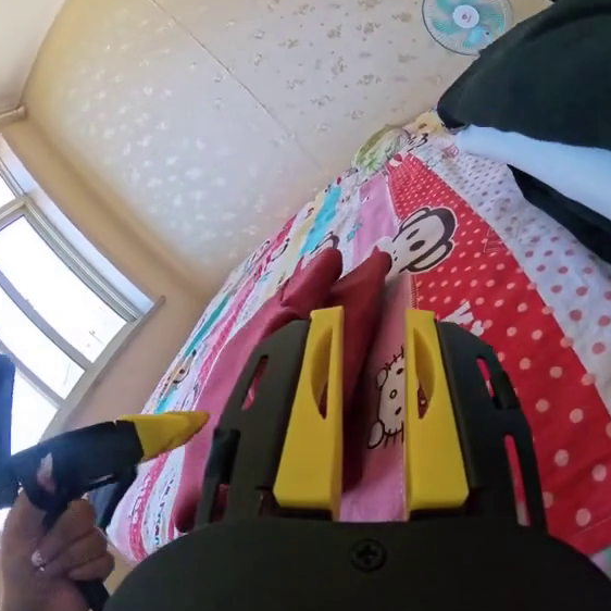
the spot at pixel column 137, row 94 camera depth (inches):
60.8
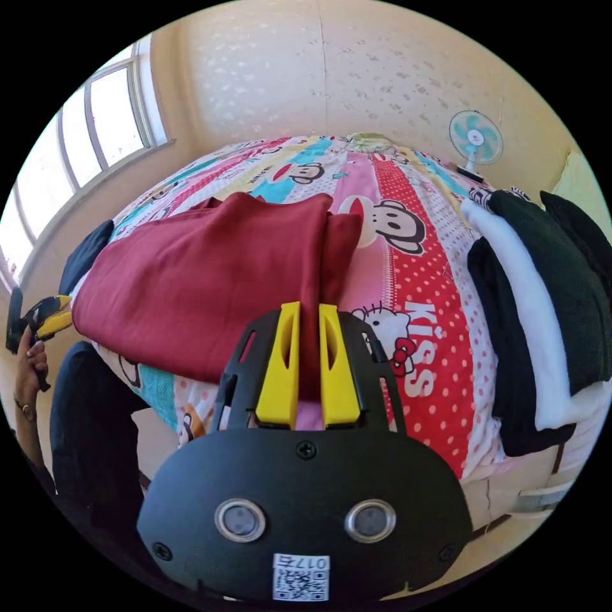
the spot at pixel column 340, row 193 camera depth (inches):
14.7
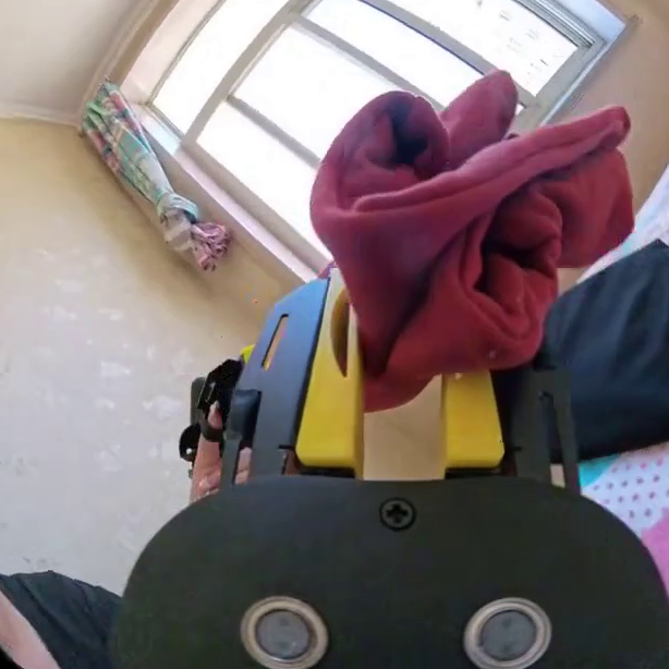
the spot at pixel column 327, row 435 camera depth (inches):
2.8
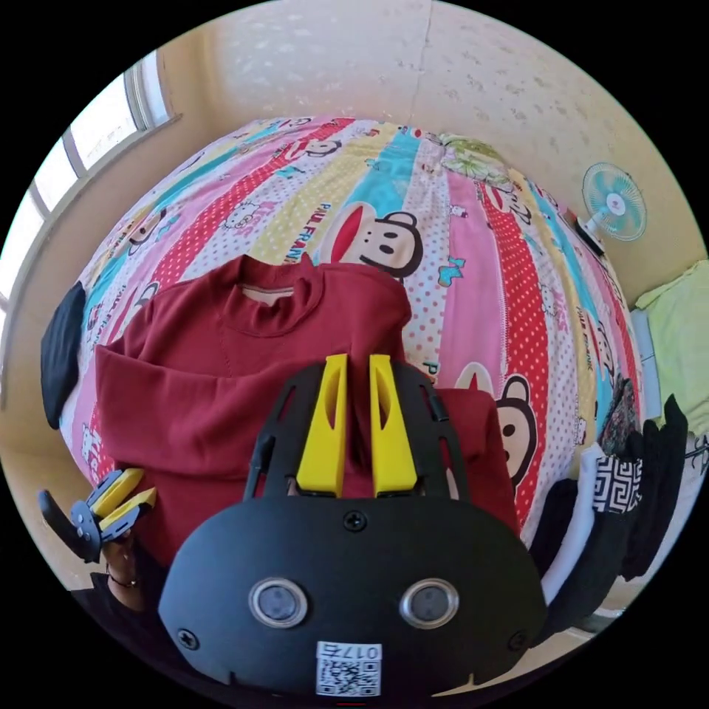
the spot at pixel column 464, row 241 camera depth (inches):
13.8
